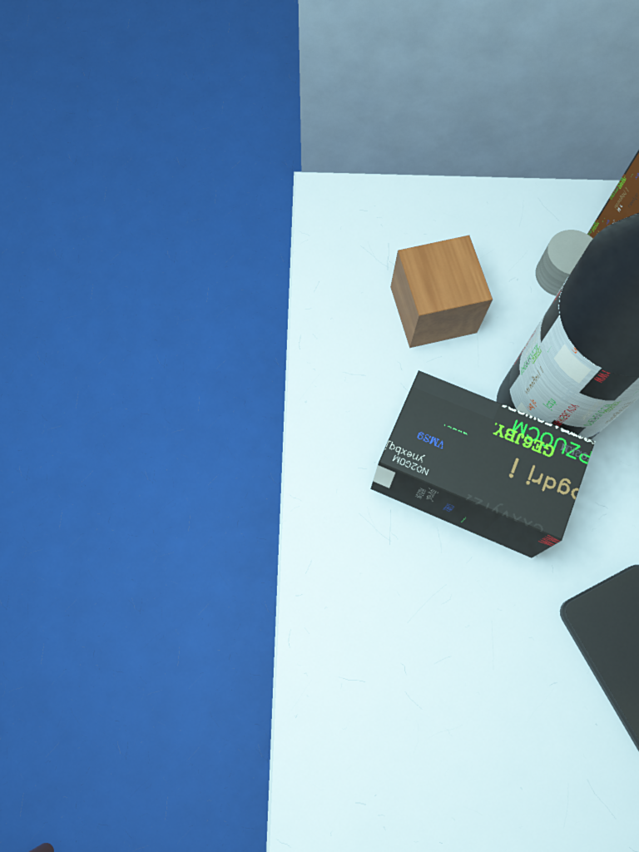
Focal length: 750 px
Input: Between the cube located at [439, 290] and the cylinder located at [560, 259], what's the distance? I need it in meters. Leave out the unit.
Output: 0.105
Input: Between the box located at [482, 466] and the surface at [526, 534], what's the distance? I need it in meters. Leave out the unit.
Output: 0.052
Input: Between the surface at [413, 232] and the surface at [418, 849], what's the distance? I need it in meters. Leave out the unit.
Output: 0.440
